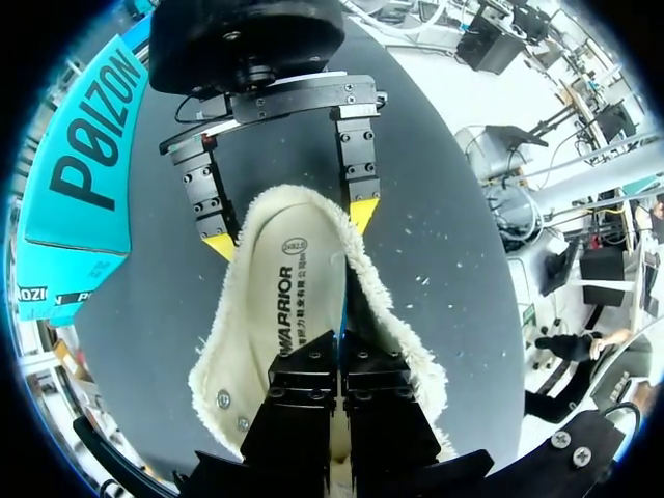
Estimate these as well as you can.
Prompt: Along the viewing direction, how far away is the surface at <335, 158>? Use millimetres. Digits only.
Response: 179

Prompt: how far apart the surface at <165, 319> and the surface at <483, 329>
Use millimetres. Digits only.
Response: 317

Prompt: please estimate depth for the surface at <483, 329>
Use millimetres. Digits only.
Response: 179

Prompt: Say how far the surface at <482, 255> is from the surface at <353, 167>. Use millimetres. Digits only.
Response: 158

Prompt: From this vantage point, how far off is the surface at <161, 185>? Use millimetres. Digits only.
Response: 165

